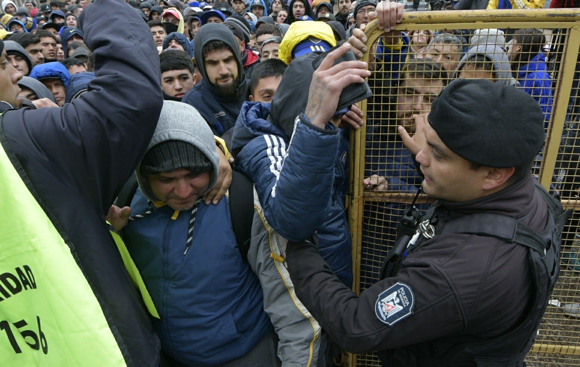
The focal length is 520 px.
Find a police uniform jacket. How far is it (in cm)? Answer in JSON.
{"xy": [430, 287], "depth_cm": 116.6}
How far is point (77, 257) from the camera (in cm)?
109.4
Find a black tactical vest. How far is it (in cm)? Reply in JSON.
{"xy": [540, 277], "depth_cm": 116.9}
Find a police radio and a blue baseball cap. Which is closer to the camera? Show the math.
Police radio: pixel (409, 219), depth ≈ 153.5 cm
Blue baseball cap: pixel (311, 47), depth ≈ 233.2 cm
Depths: 153.5 < 233.2
Closer: police radio
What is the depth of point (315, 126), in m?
1.218
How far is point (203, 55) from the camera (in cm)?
297.6
